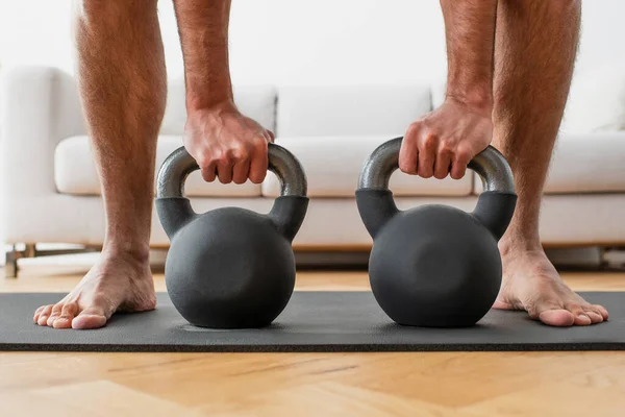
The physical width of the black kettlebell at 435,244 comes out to 0.2 meters.
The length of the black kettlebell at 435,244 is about 0.3 meters.
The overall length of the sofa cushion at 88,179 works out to 0.6 meters.
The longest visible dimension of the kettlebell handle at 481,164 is 0.2 meters.
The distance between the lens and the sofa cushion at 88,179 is 3.0 meters.
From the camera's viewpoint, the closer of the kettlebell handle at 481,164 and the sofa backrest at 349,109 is the kettlebell handle.
